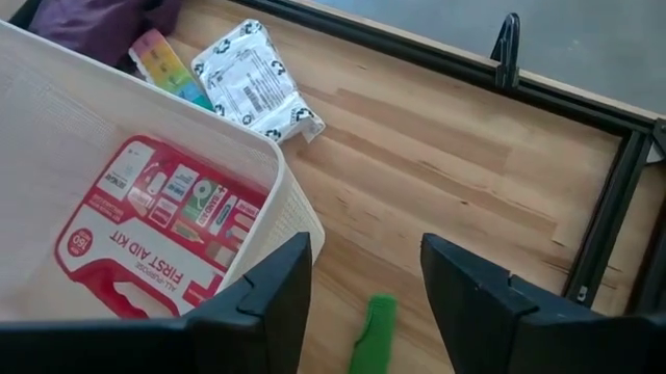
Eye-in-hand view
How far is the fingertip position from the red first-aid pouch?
Distance is 28.3 centimetres.
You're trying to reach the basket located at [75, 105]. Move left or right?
The basket? left.
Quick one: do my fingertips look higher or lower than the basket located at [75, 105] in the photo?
In the photo, the fingertips appear lower than the basket located at [75, 105].
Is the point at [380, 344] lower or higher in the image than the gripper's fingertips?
In the image, the point at [380, 344] appears lower than the gripper's fingertips.
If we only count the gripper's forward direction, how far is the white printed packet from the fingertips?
Roughly 35.8 centimetres ahead of the tips.
